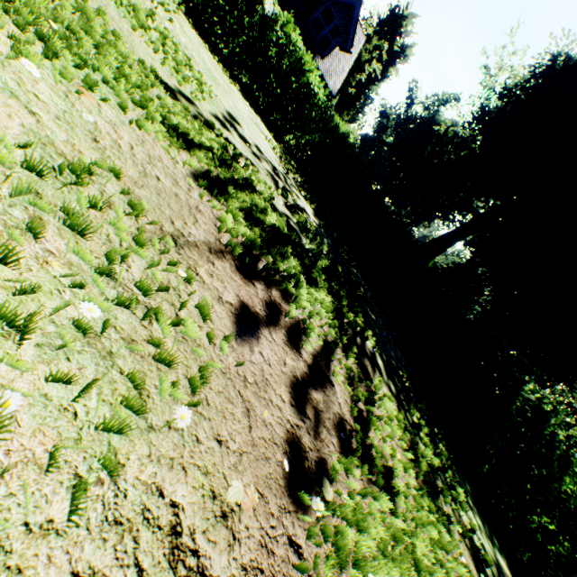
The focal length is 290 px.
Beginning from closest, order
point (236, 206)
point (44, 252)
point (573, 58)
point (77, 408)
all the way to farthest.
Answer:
point (77, 408) < point (44, 252) < point (236, 206) < point (573, 58)

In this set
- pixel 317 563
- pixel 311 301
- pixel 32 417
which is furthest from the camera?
pixel 311 301

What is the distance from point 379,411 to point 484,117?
150 ft

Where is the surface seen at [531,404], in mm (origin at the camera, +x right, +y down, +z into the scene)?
(5435, 2591, 6453)

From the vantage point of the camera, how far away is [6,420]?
0.74 meters

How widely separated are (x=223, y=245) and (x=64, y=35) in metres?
1.87

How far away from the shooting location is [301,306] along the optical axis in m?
3.13

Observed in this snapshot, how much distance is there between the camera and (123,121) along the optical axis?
89.9 inches

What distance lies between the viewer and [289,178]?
25.2 feet

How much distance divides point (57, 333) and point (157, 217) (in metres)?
1.13

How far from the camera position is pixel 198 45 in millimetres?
6734

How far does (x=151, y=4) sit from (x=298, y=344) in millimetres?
6667

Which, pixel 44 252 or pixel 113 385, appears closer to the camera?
pixel 113 385

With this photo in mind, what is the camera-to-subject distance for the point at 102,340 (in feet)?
3.68

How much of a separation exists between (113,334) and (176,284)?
0.60 m

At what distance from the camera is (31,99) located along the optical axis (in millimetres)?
1573

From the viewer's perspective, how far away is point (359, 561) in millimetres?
1591

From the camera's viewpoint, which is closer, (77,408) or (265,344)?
(77,408)

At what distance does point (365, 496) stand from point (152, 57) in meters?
5.48

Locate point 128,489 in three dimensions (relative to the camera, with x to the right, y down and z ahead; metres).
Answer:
(-0.51, 0.64, 0.92)

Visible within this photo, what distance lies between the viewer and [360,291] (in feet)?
22.8

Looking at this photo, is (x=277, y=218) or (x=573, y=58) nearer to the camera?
(x=277, y=218)

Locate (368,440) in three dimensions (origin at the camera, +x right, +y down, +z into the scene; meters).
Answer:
(0.76, 1.45, 2.76)
